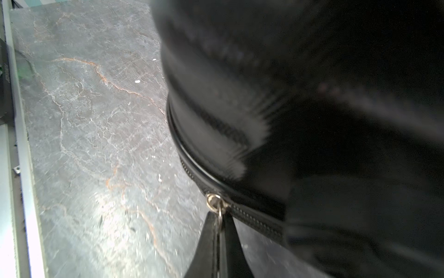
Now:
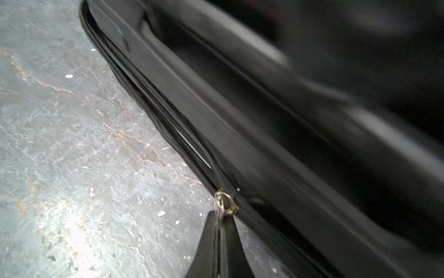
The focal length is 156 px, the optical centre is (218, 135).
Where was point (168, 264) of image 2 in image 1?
hidden
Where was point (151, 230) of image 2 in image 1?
hidden
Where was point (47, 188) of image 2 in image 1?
[126, 171]
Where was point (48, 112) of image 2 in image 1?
[124, 110]
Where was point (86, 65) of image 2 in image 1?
[149, 72]
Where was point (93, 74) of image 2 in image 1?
[155, 79]
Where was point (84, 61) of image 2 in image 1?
[148, 69]
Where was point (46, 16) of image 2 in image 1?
[119, 34]
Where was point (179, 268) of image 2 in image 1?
hidden
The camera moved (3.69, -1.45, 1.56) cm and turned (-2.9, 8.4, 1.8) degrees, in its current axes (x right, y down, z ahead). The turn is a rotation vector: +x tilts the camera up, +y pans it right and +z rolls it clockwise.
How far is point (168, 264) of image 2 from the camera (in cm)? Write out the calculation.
In image 1: hidden, so can't triangulate
Depth by eye ≈ 15.0 cm
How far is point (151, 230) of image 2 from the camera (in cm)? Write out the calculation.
In image 1: hidden, so can't triangulate
Depth by eye ≈ 16.0 cm
